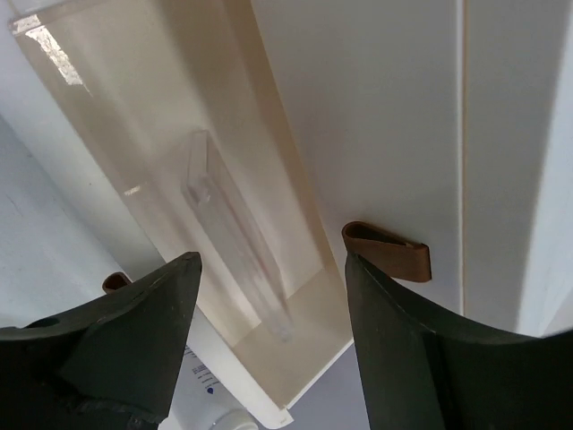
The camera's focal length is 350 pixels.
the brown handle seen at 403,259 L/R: right
